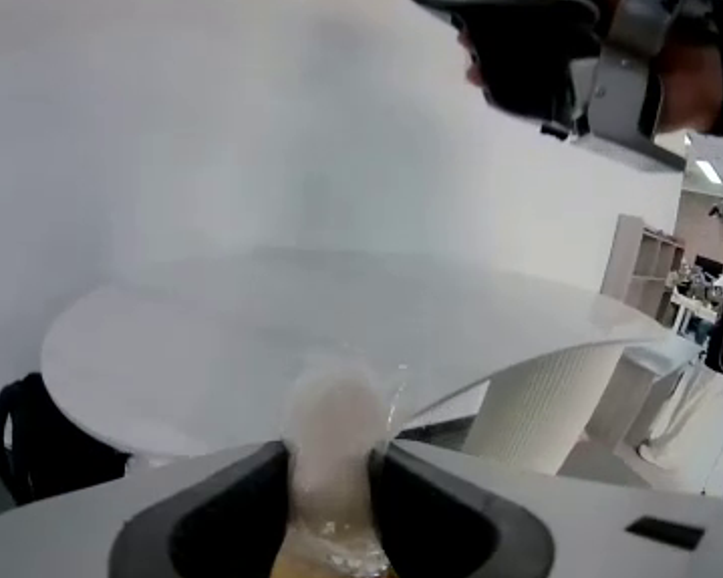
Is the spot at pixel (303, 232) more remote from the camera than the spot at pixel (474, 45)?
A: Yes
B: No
A: Yes
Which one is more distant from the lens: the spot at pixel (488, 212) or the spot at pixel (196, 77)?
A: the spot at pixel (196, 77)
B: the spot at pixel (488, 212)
B: the spot at pixel (488, 212)
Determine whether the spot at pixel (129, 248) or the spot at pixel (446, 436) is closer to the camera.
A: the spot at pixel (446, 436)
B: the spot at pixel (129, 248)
B: the spot at pixel (129, 248)
